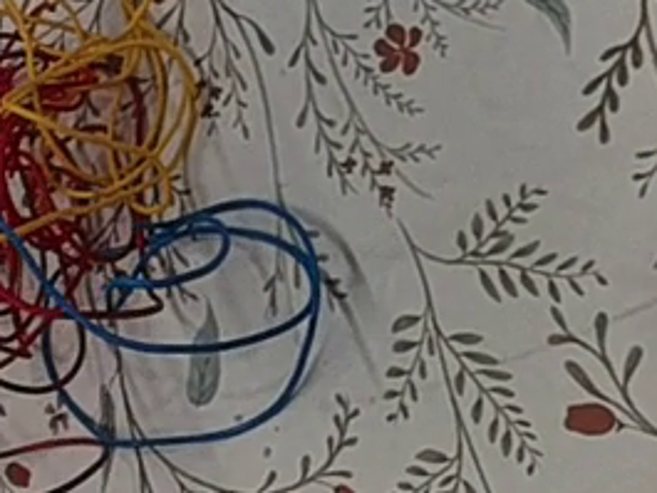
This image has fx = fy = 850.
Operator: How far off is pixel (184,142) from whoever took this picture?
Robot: about 233 millimetres
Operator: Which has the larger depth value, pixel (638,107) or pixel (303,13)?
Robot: pixel (303,13)
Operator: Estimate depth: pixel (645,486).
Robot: about 166 millimetres
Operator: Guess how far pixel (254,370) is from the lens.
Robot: about 212 millimetres
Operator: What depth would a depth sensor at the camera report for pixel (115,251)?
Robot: about 238 millimetres
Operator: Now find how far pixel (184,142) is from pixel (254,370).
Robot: about 66 millimetres
